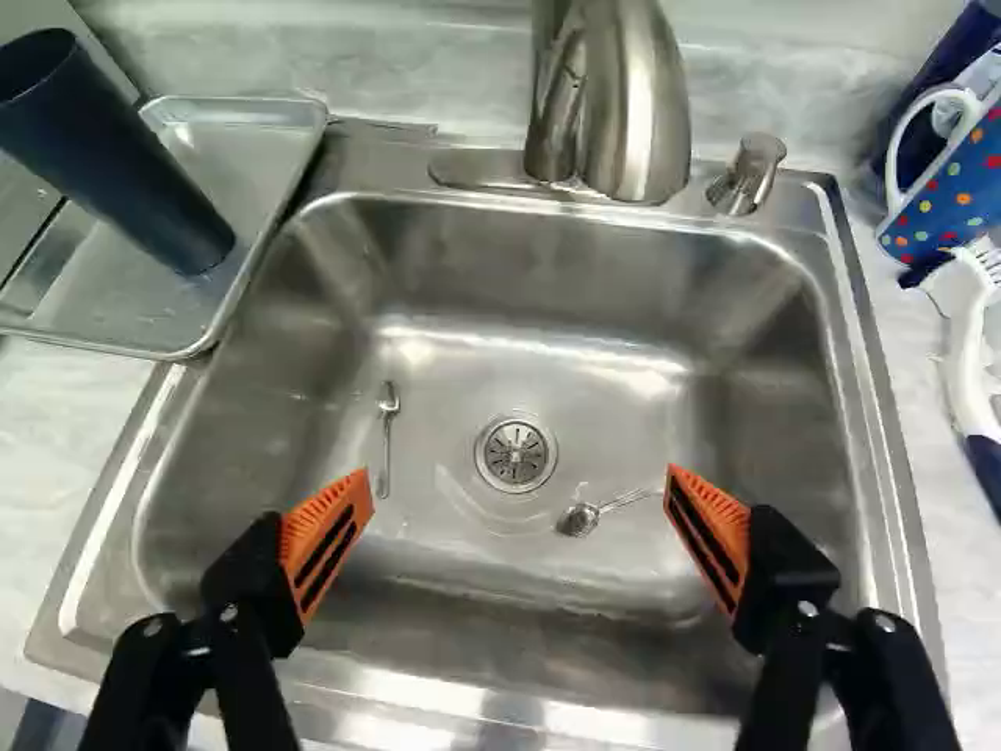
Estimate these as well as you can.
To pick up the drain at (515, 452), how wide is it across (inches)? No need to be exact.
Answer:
4
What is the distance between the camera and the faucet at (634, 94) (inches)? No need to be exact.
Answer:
6
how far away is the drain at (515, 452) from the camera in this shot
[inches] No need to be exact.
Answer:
20
